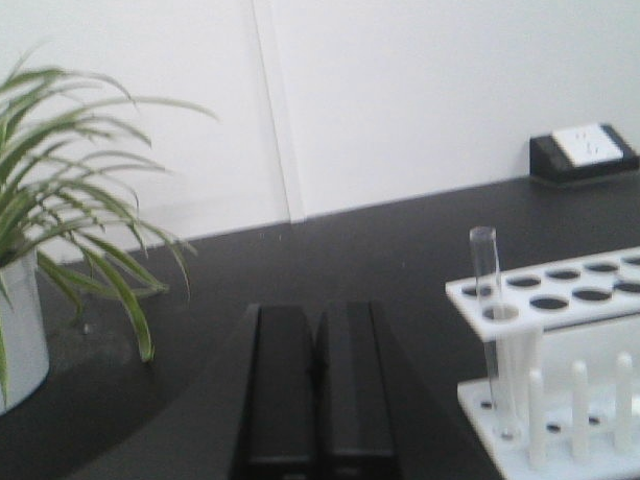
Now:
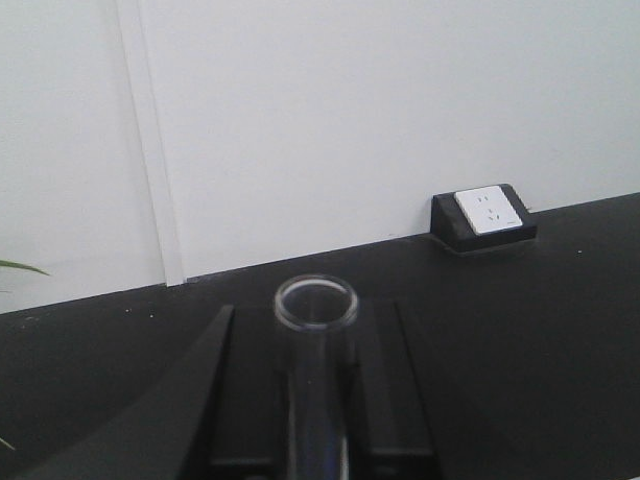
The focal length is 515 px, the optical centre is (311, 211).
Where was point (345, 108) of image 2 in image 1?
[438, 57]
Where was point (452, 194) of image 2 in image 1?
[549, 134]
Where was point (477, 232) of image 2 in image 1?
[576, 165]
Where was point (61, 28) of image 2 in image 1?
[208, 6]
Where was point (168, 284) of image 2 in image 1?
[292, 219]
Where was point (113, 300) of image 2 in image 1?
[249, 230]
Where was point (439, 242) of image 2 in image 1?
[537, 180]
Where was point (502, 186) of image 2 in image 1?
[601, 123]
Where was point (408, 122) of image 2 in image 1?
[500, 67]
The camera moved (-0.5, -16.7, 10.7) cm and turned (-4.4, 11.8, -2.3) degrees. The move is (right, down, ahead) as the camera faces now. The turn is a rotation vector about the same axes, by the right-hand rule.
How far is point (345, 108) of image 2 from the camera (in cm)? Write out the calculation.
Match in image 1: (438, 57)
Lens distortion: small
Without the rotation = (438, 57) rotated by (4.4, -11.8, 2.3) degrees = (338, 21)
Shift in y = 21 - 108 = -87 px
Pixels from centre = 21 - 211 = -190 px
Depth = (focal length * move down - pixels from centre * move ahead) / shift = (515 * (-16.7) - (-190) * 10.7) / (-87) = (-8600.5 - (-2033)) / (-87) = -6567.5 / (-87) = 75.5 cm
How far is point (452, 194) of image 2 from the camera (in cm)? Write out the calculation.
Match in image 1: (549, 134)
Lens distortion: small
Without the rotation = (549, 134) rotated by (4.4, -11.8, 2.3) degrees = (436, 107)
Shift in y = 107 - 194 = -87 px
Pixels from centre = 107 - 211 = -104 px
Depth = (focal length * move down - pixels from centre * move ahead) / shift = (515 * (-16.7) - (-104) * 10.7) / (-87) = (-8600.5 - (-1112.8)) / (-87) = -7487.7 / (-87) = 86.1 cm
